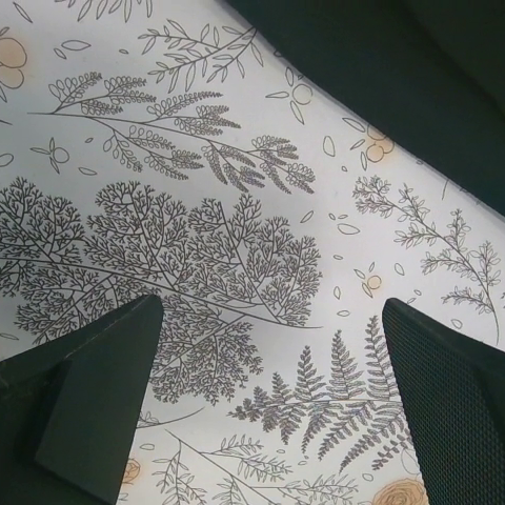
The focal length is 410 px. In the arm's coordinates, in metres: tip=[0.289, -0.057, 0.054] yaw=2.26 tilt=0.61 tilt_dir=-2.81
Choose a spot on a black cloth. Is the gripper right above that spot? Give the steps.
Black cloth: at (497, 89)
Going straight down, the gripper lands at: (248, 270)
Gap right in the picture ~ 0.110 m
Gap up in the picture ~ 0.078 m
Picture right, in the arm's axes = (cos(yaw), sin(yaw)) = (cos(2.26), sin(2.26)) = (-0.636, 0.772)
Picture up, in the arm's axes = (-sin(yaw), cos(yaw)) = (-0.772, -0.636)
Move = gap right * picture right + gap up * picture up = 0.110 * (-0.636, 0.772) + 0.078 * (-0.772, -0.636) = (-0.130, 0.035) m
New position = tip + move = (0.289, -0.057) + (-0.130, 0.035) = (0.159, -0.022) m
Distance to move = sqrt((-0.130)**2 + 0.035**2) = 0.135 m
Lined up (within 0.02 m)? 0.135 >= 0.02, so no
